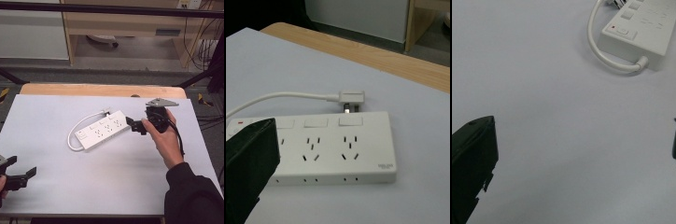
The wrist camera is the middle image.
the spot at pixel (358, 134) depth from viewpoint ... 238 millimetres.
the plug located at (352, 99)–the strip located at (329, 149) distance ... 79 millimetres.
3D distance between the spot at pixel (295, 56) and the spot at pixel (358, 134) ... 260 millimetres.
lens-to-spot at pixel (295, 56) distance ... 426 millimetres.
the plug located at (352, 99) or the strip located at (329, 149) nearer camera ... The strip.
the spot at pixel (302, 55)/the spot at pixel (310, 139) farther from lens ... The spot at pixel (302, 55).
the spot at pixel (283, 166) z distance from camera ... 225 millimetres.
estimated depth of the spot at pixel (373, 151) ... 221 millimetres.
